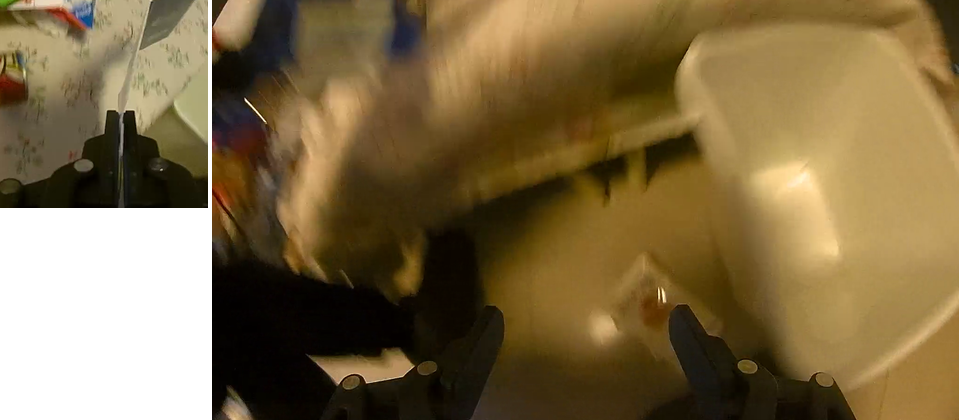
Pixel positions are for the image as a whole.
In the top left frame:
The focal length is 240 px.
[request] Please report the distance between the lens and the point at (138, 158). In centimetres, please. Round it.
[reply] 9 centimetres
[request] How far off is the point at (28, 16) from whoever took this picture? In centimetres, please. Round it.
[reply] 27 centimetres
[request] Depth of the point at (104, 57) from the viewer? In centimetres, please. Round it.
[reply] 30 centimetres
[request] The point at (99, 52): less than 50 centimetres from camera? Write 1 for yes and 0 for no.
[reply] 1
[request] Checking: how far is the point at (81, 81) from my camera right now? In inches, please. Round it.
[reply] 11 inches
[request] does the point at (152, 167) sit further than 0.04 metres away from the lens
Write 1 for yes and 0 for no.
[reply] 1
